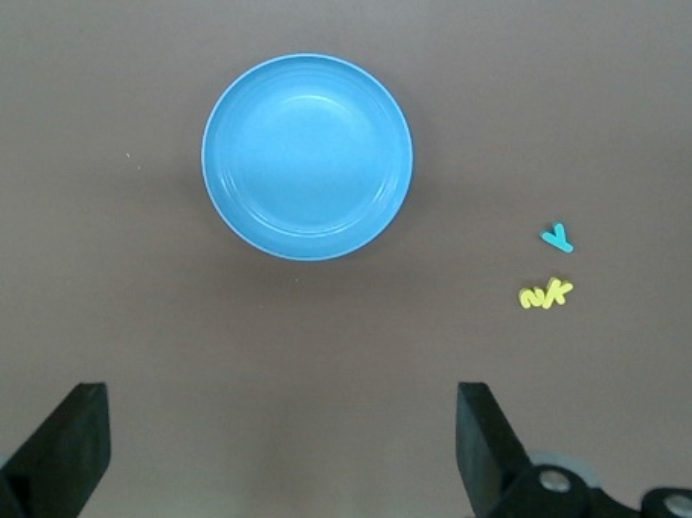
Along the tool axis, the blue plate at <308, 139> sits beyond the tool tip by 16.3 in.
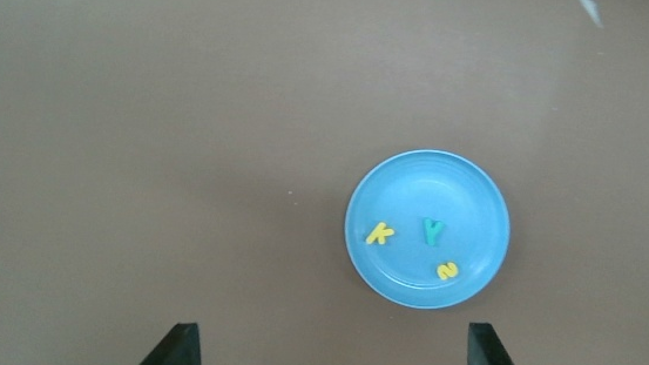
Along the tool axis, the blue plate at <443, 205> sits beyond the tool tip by 15.9 in.
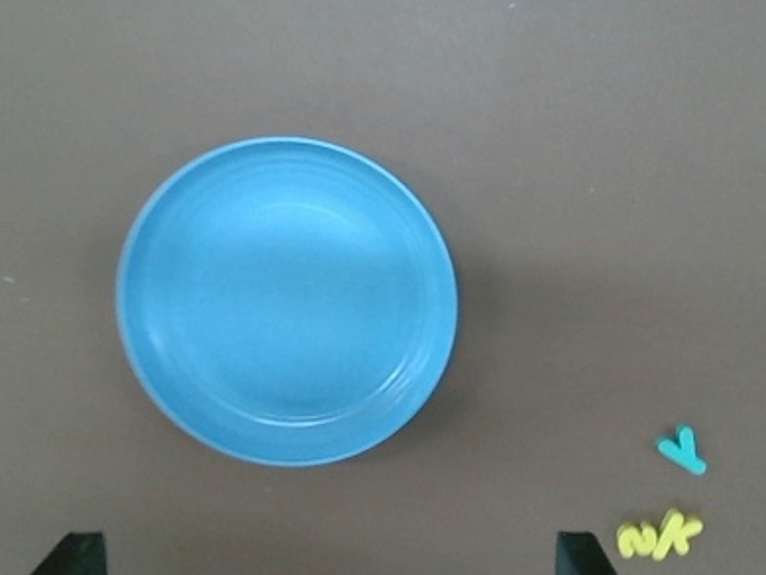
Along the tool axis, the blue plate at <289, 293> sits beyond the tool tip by 11.9 in.
